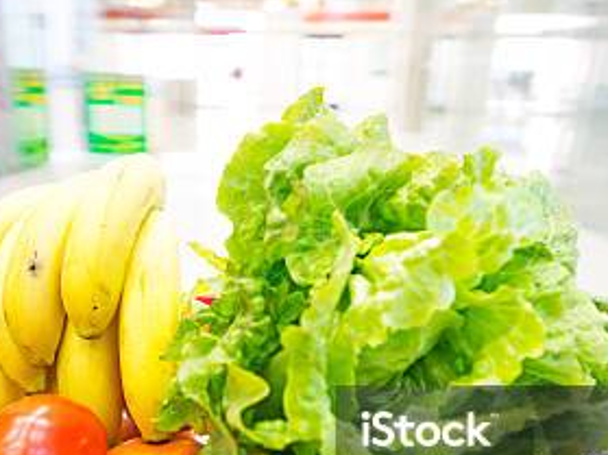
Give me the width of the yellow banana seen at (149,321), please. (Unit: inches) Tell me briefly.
Looks like 1.3 in.

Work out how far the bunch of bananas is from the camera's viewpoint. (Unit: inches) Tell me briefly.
Around 17.3 in.

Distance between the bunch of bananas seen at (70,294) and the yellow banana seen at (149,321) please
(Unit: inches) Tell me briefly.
Approximately 1.9 in.

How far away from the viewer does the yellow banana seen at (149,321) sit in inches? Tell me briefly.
Maybe 17.3 in.

